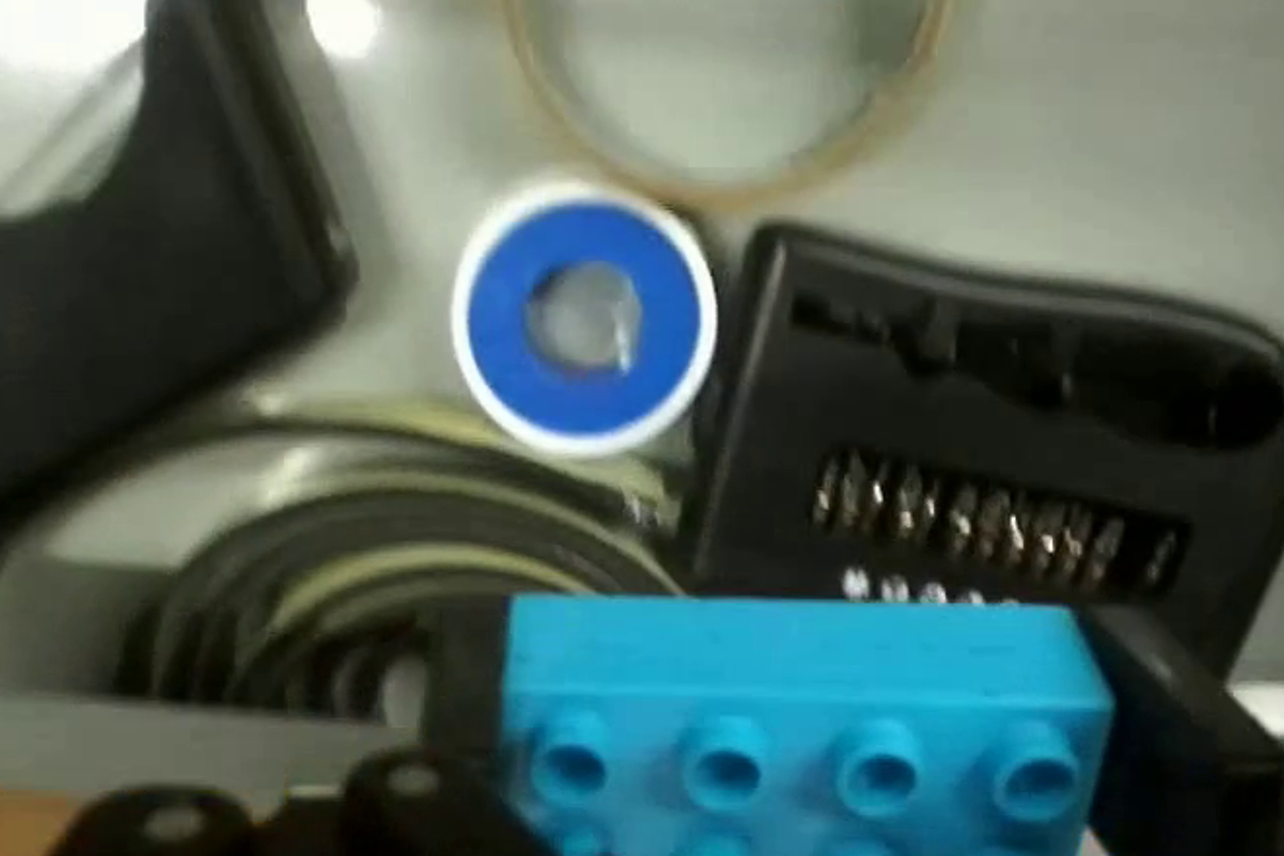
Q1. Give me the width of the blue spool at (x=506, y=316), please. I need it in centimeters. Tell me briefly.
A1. 6.2 cm or so.

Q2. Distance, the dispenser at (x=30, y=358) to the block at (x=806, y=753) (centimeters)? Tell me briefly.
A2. I'd say 24.7 cm.

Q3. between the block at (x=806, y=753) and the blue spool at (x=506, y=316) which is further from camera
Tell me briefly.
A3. The blue spool sits farther back.

